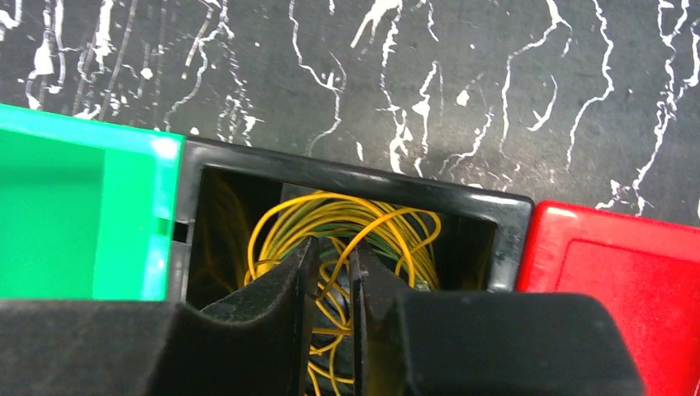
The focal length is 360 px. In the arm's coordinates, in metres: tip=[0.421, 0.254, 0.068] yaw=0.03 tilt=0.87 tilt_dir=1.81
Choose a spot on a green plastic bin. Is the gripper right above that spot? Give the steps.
Green plastic bin: pixel (88, 171)
Where the gripper would land: (356, 231)
Offset right in the picture ≈ -0.159 m
Offset up in the picture ≈ 0.035 m
Picture right, in the arm's axes = (cos(yaw), sin(yaw)) = (cos(0.03), sin(0.03)) = (1.000, 0.030)
Picture up, in the arm's axes = (-sin(yaw), cos(yaw)) = (-0.030, 1.000)
Move = offset right · picture right + offset up · picture up = -0.159 · (1.000, 0.030) + 0.035 · (-0.030, 1.000) = (-0.160, 0.030) m
Goal = tip + move = (0.421, 0.254) + (-0.160, 0.030) = (0.261, 0.284) m
Length of the move = √((-0.160)² + 0.030²) = 0.163 m
Lined up (within 0.02 m)? 0.163 ≥ 0.02, so no
